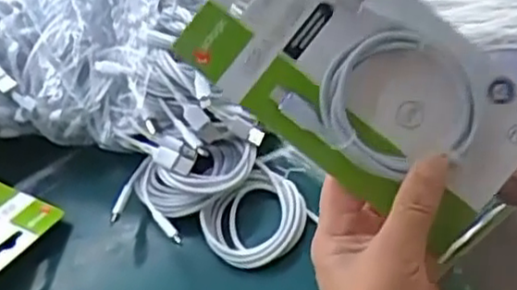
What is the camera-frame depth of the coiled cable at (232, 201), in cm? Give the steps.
Edge pixels: (217, 255), (295, 184)
Actual size across the view ≈ 8.3 cm
Size in pixels = √((295 − 217)² + (255 − 184)²) = 105 px
Focal length ≈ 700 px
Distance from the camera = focal length × actual size / size in pixels = 700 × 8.3 / 105 = 55.3 cm
